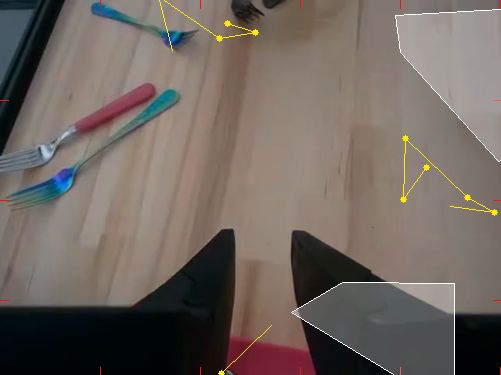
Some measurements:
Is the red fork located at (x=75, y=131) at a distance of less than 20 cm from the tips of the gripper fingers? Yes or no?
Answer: No
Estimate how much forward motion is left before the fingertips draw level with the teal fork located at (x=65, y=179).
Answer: 24.1 cm
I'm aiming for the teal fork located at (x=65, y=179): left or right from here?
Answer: Left
